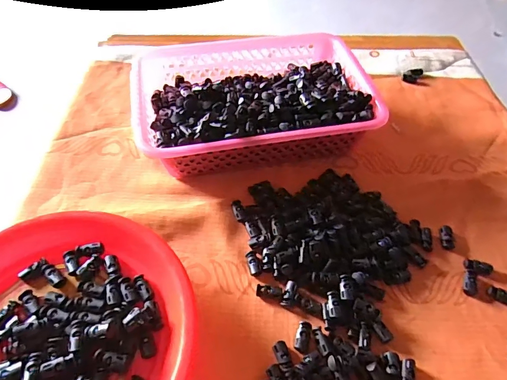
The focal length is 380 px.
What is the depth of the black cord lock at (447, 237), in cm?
44.1
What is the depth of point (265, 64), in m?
0.489
